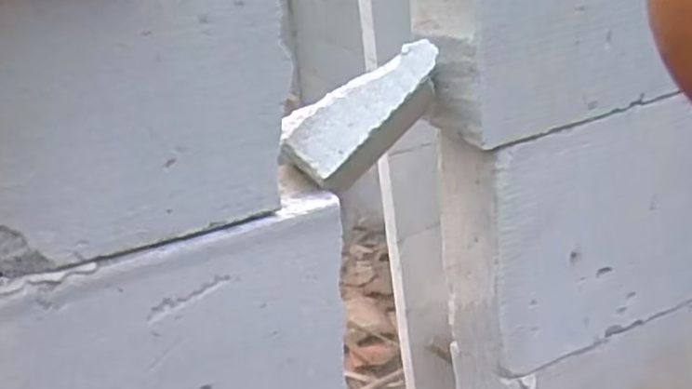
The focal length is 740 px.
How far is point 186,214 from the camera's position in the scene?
40.0cm

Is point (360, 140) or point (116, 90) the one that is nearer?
point (116, 90)

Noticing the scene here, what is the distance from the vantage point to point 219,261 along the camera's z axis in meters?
0.419

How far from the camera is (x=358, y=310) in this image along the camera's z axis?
108.53 inches

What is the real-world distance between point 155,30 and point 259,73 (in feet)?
0.193

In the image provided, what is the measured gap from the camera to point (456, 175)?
21.50 inches

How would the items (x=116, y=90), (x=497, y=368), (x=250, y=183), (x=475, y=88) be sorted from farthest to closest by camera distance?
(x=497, y=368), (x=475, y=88), (x=250, y=183), (x=116, y=90)

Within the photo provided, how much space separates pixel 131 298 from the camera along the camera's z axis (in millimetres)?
402

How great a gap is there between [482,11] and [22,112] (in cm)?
26.5

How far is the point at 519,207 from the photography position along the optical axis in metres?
0.521

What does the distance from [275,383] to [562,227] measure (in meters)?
0.237

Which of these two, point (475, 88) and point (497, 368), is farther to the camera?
point (497, 368)

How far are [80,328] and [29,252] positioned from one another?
5.2 centimetres

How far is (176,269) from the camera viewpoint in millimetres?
409

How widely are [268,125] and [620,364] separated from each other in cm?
41.5

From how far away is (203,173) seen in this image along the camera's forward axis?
39.6 cm

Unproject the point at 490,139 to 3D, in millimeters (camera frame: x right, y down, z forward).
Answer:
(95, -37, 489)

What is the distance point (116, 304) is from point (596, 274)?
1.210ft

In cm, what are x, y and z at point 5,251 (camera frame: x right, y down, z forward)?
(-16.9, 2.8, 36.7)

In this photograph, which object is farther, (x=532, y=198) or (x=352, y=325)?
(x=352, y=325)

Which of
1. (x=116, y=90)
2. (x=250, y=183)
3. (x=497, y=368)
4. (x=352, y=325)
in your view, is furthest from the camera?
(x=352, y=325)

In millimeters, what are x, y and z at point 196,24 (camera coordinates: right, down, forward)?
(-74, -84, 367)

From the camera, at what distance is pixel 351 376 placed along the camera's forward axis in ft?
7.710
